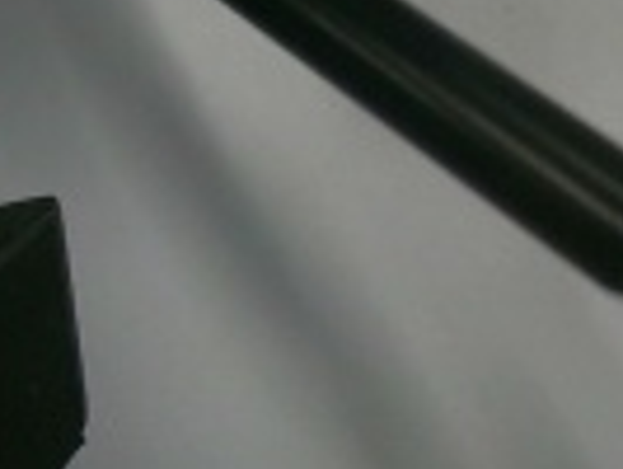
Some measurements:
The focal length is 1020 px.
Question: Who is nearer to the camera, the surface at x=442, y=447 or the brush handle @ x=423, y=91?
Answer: the brush handle @ x=423, y=91

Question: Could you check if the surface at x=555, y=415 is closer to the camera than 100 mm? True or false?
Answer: false

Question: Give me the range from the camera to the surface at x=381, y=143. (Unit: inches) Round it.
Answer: approximately 7 in

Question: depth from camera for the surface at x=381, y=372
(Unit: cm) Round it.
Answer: approximately 16 cm

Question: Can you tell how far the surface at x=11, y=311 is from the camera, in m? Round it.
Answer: approximately 0.09 m

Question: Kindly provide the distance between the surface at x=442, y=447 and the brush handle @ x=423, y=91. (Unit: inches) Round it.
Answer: approximately 3 in

